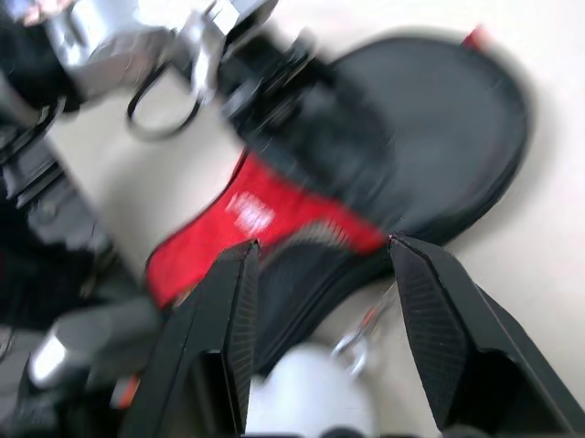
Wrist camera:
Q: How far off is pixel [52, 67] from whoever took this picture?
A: It's roughly 25.4 cm from the lens.
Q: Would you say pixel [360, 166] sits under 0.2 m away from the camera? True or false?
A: False
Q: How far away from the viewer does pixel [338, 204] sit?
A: It's about 23.2 cm away.
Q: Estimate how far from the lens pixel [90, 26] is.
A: Close to 25.0 cm.
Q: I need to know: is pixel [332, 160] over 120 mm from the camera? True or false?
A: True
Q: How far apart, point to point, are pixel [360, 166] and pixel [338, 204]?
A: approx 3.2 cm
